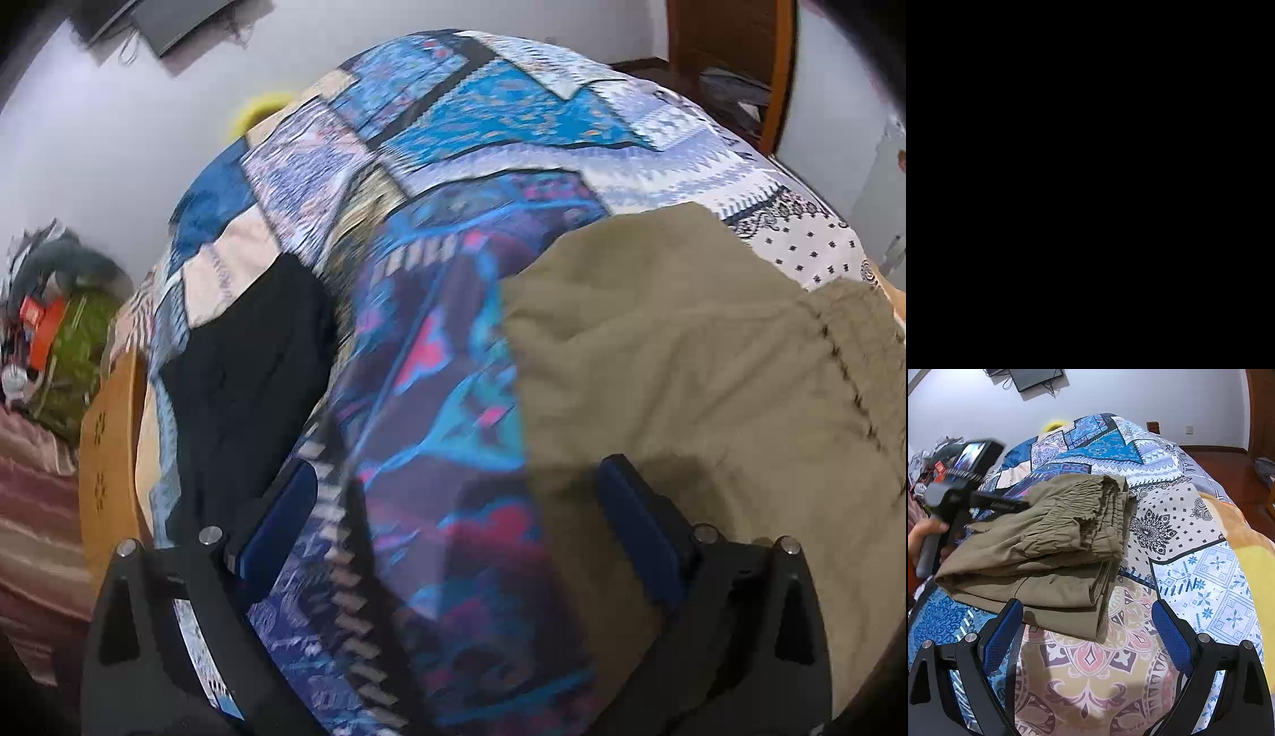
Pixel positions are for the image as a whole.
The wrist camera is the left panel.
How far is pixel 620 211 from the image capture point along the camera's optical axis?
201 millimetres

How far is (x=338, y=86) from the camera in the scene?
1.315 ft

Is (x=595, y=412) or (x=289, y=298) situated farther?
(x=289, y=298)

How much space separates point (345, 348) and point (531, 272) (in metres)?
0.111

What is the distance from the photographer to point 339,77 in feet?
1.332

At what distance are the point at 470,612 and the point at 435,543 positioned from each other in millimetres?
28

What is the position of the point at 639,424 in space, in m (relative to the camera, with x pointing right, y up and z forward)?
(0.064, -0.020, 0.108)

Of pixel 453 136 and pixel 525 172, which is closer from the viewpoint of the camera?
pixel 525 172

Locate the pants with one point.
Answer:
(680, 368)

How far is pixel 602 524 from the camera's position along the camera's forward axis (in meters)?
0.096

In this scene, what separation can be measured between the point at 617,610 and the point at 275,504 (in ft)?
0.344

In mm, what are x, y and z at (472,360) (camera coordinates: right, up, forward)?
(8, 2, 153)

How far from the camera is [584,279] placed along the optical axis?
5.68 inches

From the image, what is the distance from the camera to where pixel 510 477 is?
11.6cm

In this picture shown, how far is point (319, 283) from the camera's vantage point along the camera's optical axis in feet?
0.941

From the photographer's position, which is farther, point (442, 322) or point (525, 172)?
point (525, 172)

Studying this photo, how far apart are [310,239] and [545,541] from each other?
38.5cm

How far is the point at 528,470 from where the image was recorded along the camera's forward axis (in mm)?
116

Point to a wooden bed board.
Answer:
(108, 465)

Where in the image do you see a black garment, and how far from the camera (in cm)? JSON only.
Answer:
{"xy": [244, 385], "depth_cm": 28.3}
